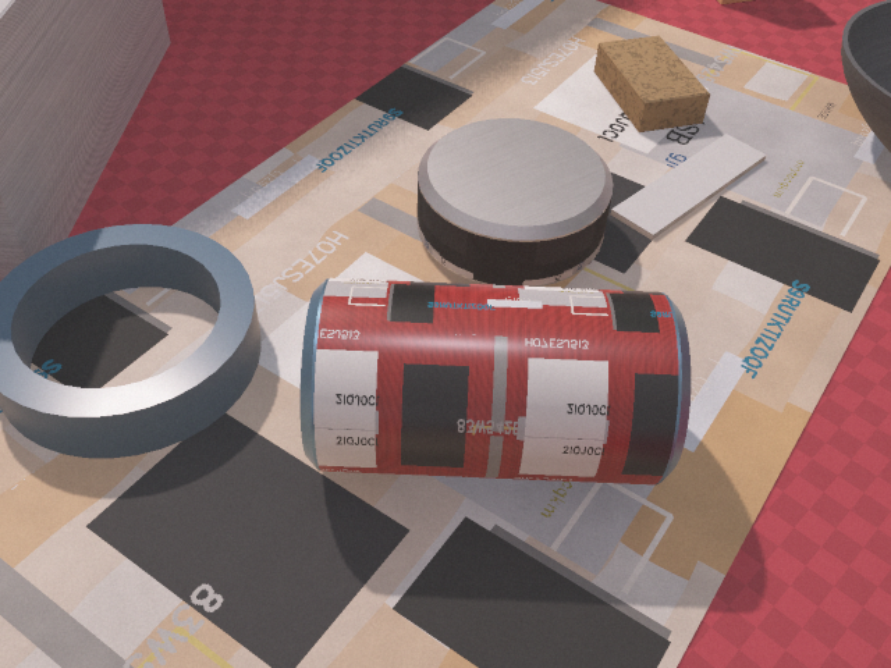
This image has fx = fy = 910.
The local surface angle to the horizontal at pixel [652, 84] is 0 deg.
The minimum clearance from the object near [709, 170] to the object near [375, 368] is 9cm.
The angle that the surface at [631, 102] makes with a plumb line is 0 deg.
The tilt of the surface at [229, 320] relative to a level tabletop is 0 deg.
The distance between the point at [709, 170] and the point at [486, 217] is 14cm.
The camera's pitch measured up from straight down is 43 deg.
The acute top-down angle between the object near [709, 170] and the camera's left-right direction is 44 deg.
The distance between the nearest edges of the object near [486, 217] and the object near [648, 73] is 7cm.
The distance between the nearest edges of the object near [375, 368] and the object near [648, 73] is 17cm.
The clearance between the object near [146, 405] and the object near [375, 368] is 3cm.
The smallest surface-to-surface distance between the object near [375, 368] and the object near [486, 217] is 4cm.
